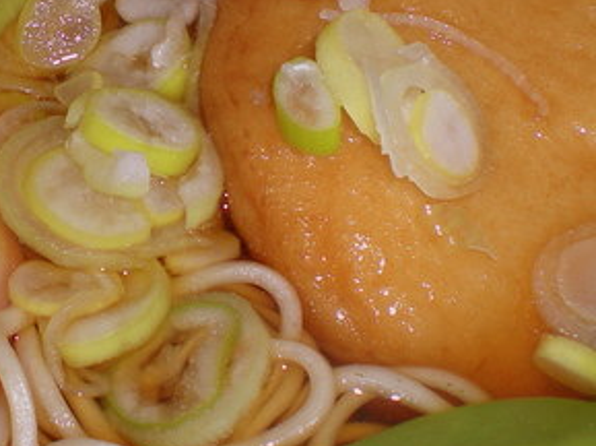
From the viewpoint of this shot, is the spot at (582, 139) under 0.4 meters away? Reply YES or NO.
YES
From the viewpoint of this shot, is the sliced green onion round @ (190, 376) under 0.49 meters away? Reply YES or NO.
YES
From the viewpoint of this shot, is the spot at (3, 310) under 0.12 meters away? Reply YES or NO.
NO
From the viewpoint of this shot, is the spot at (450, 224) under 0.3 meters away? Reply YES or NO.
YES
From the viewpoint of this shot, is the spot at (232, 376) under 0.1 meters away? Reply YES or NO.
NO
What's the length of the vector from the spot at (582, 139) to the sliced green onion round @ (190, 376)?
approximately 5.9 centimeters
